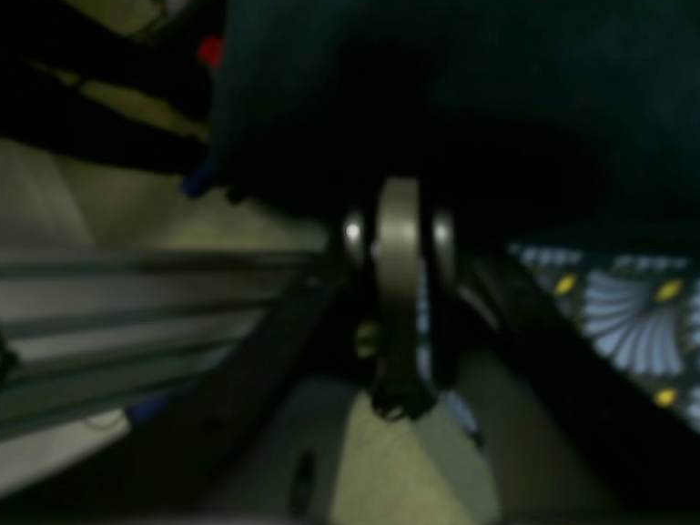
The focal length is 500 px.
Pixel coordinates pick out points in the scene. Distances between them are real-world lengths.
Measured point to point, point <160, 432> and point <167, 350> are 0.19m apart.
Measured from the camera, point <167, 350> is 0.24m away.
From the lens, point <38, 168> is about 1.48m away.
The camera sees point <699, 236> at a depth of 0.12m.
